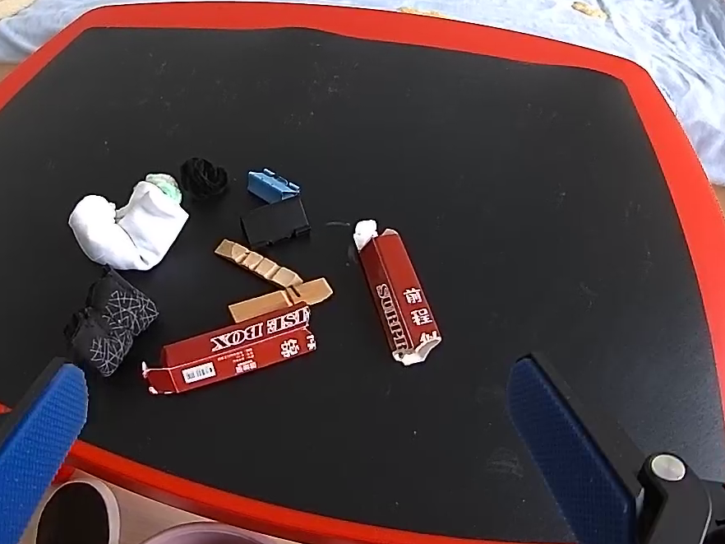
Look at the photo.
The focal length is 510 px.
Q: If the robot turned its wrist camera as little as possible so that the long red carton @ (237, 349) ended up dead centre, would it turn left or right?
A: Left.
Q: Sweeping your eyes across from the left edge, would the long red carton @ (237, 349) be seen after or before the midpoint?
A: Before.
